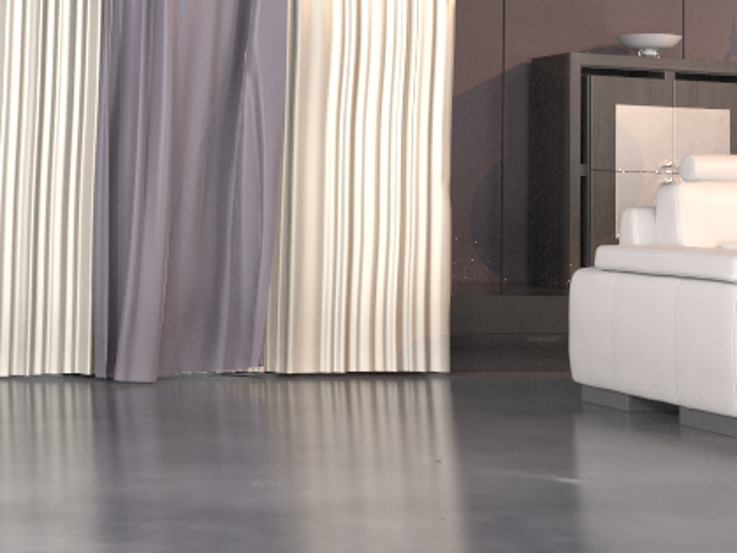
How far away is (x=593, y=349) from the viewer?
5413 millimetres

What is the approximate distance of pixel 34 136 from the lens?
5491mm

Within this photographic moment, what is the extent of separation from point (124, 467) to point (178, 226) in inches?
76.1

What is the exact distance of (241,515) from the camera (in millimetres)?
3282

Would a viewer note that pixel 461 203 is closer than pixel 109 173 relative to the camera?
No

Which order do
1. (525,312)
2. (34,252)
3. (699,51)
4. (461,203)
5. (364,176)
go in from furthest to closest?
(699,51), (461,203), (525,312), (364,176), (34,252)

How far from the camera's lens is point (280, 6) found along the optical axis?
569 centimetres

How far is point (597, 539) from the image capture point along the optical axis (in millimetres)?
3218

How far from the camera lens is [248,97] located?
18.7 feet

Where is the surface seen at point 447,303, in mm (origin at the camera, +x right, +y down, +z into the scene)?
(302, 100, 6191)

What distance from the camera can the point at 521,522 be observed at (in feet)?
11.0

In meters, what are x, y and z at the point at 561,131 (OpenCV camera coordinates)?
(0.89, -0.67, 7.31)

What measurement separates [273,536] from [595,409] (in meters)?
2.42

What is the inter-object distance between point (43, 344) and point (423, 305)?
1489 millimetres

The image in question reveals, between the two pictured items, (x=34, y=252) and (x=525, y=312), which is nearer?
(x=34, y=252)

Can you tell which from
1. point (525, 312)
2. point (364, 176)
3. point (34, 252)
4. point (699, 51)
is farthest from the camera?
point (699, 51)

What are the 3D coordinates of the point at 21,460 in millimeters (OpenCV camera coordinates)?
(-842, 448, 3814)

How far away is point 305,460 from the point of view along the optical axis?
4.01 metres

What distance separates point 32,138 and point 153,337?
832 mm

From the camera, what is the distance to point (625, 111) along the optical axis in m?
7.34

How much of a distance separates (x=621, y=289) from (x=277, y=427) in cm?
134

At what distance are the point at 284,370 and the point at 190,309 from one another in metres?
0.48
